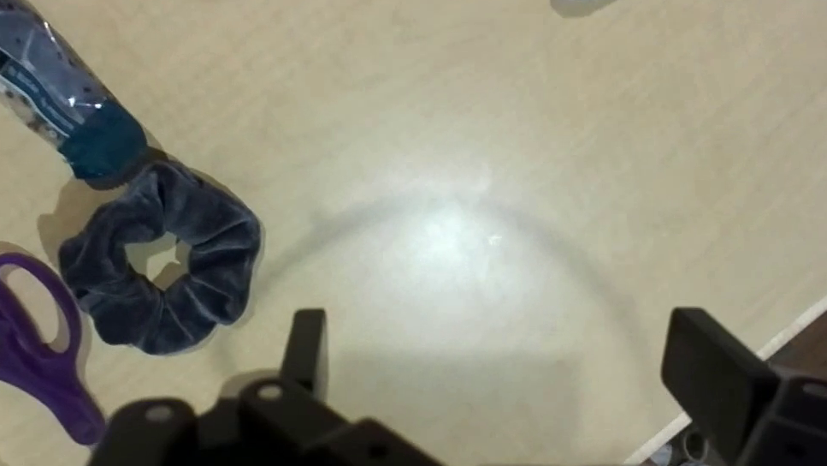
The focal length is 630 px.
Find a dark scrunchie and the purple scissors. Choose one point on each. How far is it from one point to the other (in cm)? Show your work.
Dark scrunchie: pixel (156, 319), depth ~ 34.1 cm
Purple scissors: pixel (23, 364), depth ~ 33.7 cm
Difference across the image ~ 7.4 cm
Depth difference = 34.1 - 33.7 = 0.4 cm
Distance = sqrt(difference across the image**2 + depth difference**2) = sqrt(7.4**2 + 0.4**2) = 7.4 cm
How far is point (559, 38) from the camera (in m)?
0.359
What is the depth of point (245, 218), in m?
0.337
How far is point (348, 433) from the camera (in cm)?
9.6
